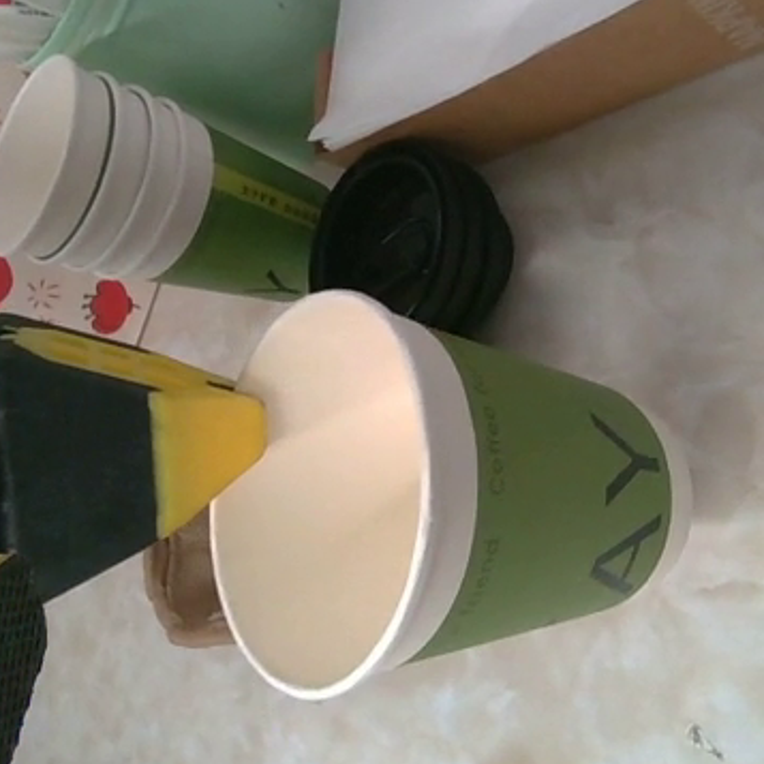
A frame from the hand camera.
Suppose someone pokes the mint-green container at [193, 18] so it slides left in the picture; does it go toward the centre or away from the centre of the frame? Away from the centre.
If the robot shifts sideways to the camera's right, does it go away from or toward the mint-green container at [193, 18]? Away from.
